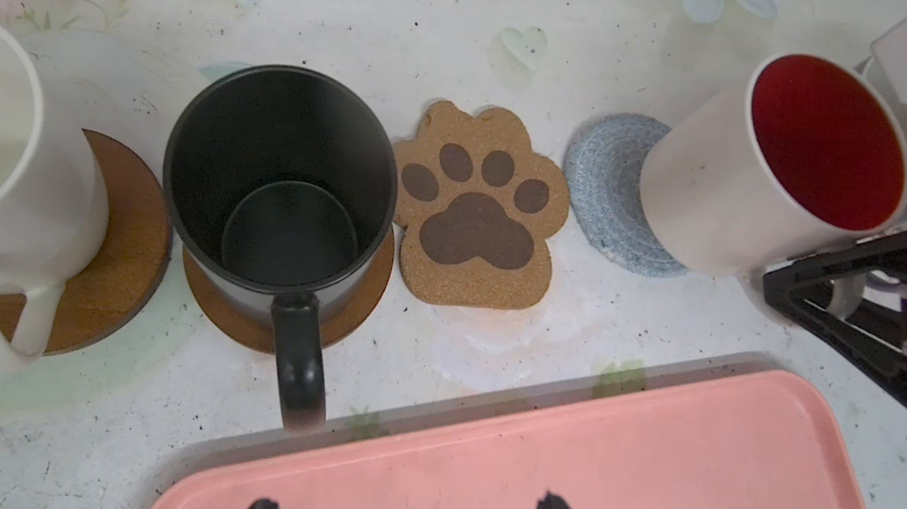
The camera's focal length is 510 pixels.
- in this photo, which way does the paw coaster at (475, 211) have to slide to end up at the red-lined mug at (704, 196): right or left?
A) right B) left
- A)
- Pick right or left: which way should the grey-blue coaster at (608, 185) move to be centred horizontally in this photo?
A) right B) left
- B)
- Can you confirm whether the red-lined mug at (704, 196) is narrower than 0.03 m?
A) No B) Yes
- A)
